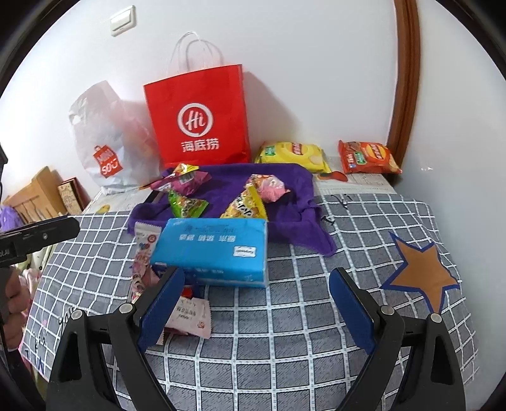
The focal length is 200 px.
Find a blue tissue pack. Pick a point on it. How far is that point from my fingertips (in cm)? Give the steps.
Where the fingertips would meet: pixel (258, 269), depth ≈ 12.9 cm
Blue tissue pack: pixel (224, 251), depth ≈ 23.4 cm
Ahead = object depth - fingertip depth = 23.4 - 12.9 = 10.5 cm
Right of the fingertips ≈ -4.1 cm
Down from the fingertips ≈ 0.8 cm
Straight-line distance = √(ahead² + right² + down²) = √(10.5² + (-4.1)² + 0.8²) = 11.3 cm
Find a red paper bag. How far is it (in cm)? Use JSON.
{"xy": [197, 110], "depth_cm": 37.7}
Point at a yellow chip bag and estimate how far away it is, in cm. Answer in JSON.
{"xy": [308, 156], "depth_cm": 47.4}
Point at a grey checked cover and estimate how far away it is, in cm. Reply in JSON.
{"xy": [281, 348], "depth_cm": 18.5}
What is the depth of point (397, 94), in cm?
38.8
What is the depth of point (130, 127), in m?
0.387
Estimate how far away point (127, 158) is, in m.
0.406
